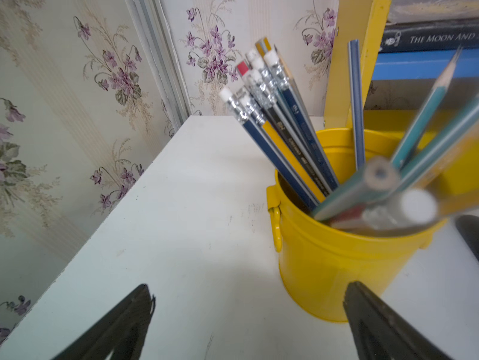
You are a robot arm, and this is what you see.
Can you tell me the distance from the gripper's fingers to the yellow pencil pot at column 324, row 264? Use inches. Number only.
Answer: 1.9
